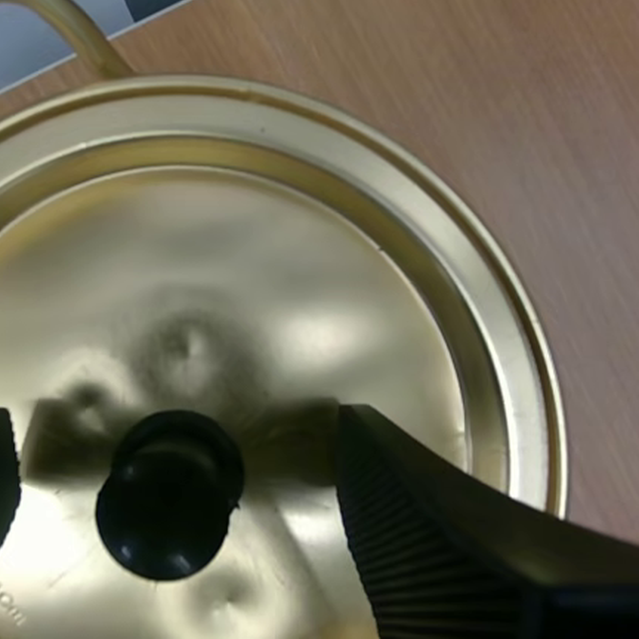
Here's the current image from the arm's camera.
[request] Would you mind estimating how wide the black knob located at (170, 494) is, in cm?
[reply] 2.3
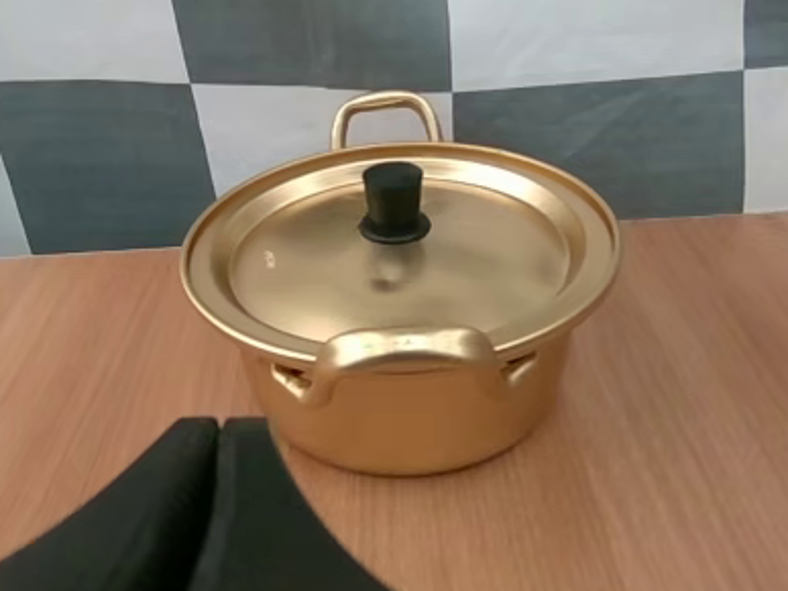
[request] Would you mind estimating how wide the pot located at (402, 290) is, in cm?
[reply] 15.6
